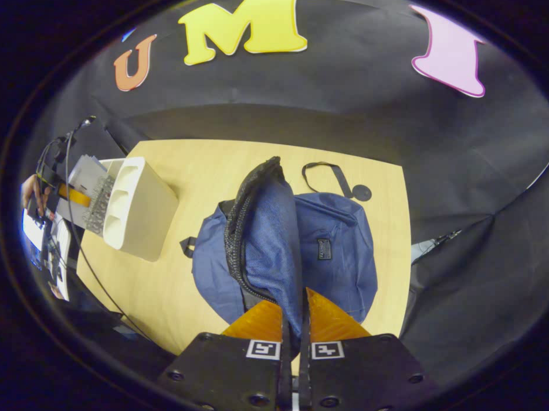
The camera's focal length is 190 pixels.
Q: Camera-to-schoolbag at (274, 242) range, in inches? Roughly is fine. Answer in a sentence.
A: Looking through the camera, the schoolbag at (274, 242) is about 5 in away.
Q: In this image, which is closer: the spot at pixel (376, 321) or the spot at pixel (230, 341)? Answer in a sentence.
A: The nearer to the camera, of the spot at pixel (376, 321) and the spot at pixel (230, 341), is the spot at pixel (230, 341).
Q: Depth reading at the spot at pixel (173, 124), in inches? Roughly is fine. Answer in a sentence.
A: From where the picture was taken, the spot at pixel (173, 124) is about 24 in away.
Q: Which one is less deep in the scene, the spot at pixel (256, 140) or the spot at pixel (213, 89)? Answer in a sentence.
A: Comparing how far the spot at pixel (256, 140) and the spot at pixel (213, 89) are from the camera, the nearer is the spot at pixel (213, 89).
Q: Estimate the distance from the camera to the spot at pixel (419, 204). [inches] Roughly is fine. Answer in a sentence.
A: The photo places the spot at pixel (419, 204) at a depth of 23 in.
Q: How much distance lies between the schoolbag at (274, 242) and the spot at pixel (374, 302), point to point, in inches? Roughly is fine. Answer in a sentence.
A: Going straight from the schoolbag at (274, 242) to the spot at pixel (374, 302) covers 15 in.
Q: the spot at pixel (374, 302) further than 10 in from cam
A: Yep.
